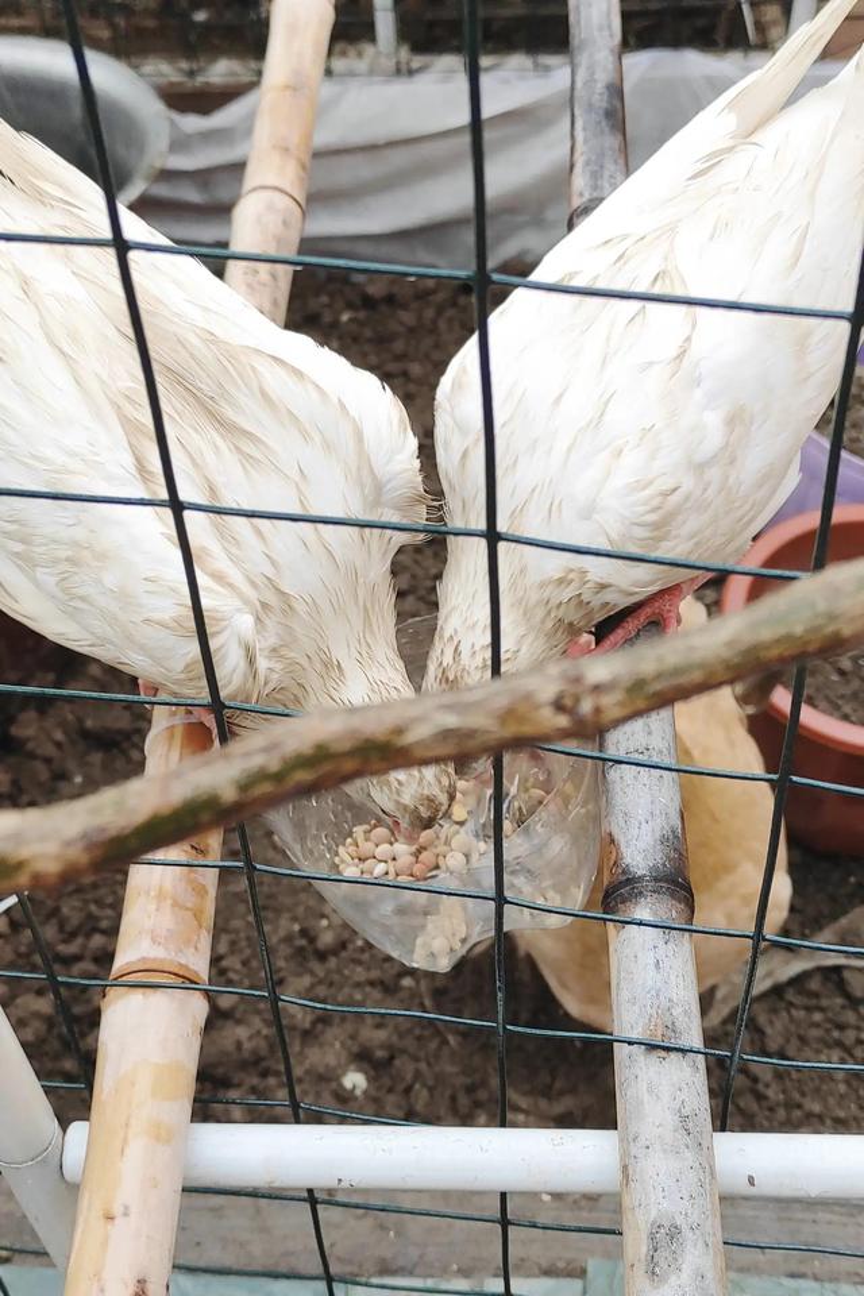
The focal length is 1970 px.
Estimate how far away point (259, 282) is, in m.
0.780
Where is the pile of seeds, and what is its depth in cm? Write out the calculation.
Location: (434, 841)
Edge pixels: (339, 871), (547, 798)
Apparent size = sqrt((547 - 339)**2 + (871 - 798)**2) = 220 px
Actual size ~ 8.1 cm
Distance = focal length * actual size / apparent size = 1970 * 8.1 / 220 = 72.5 cm
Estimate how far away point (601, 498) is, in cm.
71.6
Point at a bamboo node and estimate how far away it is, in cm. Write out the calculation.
Location: (157, 971)
Edge pixels: (111, 969), (205, 978)
Apparent size = sqrt((205 - 111)**2 + (978 - 969)**2) = 94 px
Actual size ~ 2.9 cm
Distance = focal length * actual size / apparent size = 1970 * 2.9 / 94 = 60.8 cm
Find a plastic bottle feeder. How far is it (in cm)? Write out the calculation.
Location: (470, 887)
Edge pixels: (297, 866), (600, 825)
Apparent size = sqrt((600 - 297)**2 + (866 - 825)**2) = 306 px
Actual size ~ 11.1 cm
Distance = focal length * actual size / apparent size = 1970 * 11.1 / 306 = 71.5 cm
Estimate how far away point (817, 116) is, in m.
0.746
